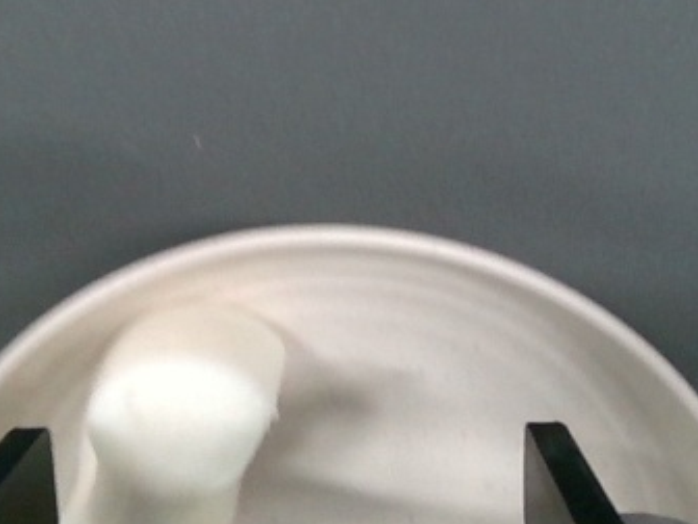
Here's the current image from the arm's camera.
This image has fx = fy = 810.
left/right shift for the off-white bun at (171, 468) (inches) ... left 1.0
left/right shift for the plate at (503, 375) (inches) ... right 1.9
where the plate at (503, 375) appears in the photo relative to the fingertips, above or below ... above
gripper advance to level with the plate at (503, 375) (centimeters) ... 2.6
